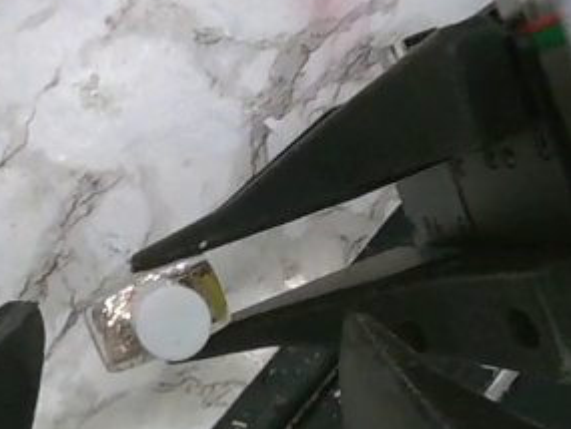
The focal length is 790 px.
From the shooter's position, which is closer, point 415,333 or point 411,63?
point 411,63

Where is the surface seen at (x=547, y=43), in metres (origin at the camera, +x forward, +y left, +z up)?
(0.137, -0.044, 0.029)

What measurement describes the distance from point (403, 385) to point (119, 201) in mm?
261

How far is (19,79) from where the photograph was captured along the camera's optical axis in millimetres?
340

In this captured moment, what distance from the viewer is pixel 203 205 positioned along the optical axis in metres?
0.359

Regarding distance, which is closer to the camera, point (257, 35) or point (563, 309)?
point (563, 309)

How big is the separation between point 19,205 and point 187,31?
0.372ft

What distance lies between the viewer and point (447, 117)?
141mm

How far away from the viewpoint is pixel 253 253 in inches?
14.29

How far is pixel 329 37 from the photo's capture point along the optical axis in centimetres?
39.1

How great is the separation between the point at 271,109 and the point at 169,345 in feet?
0.760

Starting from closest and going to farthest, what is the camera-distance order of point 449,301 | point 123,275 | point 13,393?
point 13,393, point 449,301, point 123,275

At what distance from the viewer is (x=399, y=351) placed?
4.68 inches

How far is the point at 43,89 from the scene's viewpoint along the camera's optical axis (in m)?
0.343

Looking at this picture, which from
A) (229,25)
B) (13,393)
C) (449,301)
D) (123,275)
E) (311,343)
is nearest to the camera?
(13,393)

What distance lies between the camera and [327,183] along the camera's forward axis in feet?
0.570

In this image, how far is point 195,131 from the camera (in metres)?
0.362

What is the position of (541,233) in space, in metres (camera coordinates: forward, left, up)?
(0.155, -0.049, -0.004)

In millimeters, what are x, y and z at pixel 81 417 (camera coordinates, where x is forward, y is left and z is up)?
(328, 88, -87)

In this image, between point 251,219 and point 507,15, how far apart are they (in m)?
0.074

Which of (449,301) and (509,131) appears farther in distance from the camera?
(449,301)

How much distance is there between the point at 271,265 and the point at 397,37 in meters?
0.135

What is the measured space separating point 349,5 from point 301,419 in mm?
204
